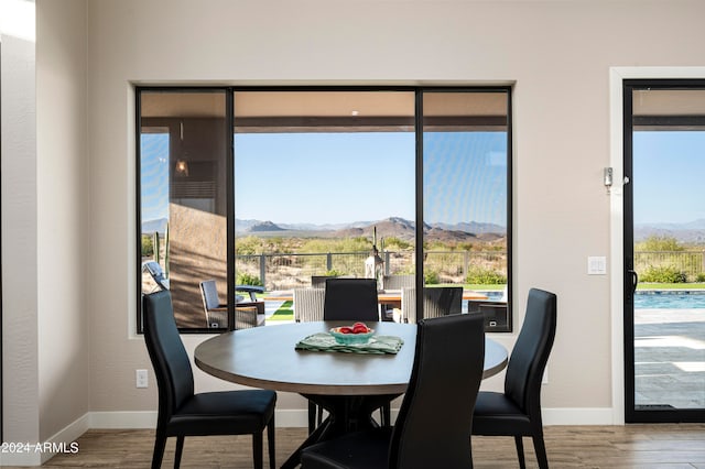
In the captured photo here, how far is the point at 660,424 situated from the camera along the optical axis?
370cm

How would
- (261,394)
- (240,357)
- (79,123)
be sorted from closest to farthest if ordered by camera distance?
(240,357) < (261,394) < (79,123)

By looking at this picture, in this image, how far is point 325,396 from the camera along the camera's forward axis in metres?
2.38

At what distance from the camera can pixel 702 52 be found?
146 inches

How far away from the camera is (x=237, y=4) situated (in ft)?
12.1

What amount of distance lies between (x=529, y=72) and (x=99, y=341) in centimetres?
349

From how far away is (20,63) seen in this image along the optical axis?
3.05m

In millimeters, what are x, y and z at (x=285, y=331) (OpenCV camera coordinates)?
(-354, 517, 2850)

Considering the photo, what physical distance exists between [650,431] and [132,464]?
3261mm

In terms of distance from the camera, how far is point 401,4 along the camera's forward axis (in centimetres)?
371

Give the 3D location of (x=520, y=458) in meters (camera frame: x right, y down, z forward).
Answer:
(0.83, 1.10, 2.65)

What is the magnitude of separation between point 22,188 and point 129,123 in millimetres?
876

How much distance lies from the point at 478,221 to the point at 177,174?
2.18m

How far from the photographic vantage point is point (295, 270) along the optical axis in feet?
12.8

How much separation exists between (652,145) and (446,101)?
1.49 m

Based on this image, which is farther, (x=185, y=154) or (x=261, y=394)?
(x=185, y=154)

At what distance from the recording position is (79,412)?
3514 millimetres

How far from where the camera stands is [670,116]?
382 centimetres

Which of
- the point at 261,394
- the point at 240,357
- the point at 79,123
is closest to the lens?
the point at 240,357

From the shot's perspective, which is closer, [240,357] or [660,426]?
[240,357]

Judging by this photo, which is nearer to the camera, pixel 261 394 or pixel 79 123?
pixel 261 394

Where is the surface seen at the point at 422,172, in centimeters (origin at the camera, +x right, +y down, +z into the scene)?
(50, -45, 388)

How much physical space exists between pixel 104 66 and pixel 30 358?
6.40 ft
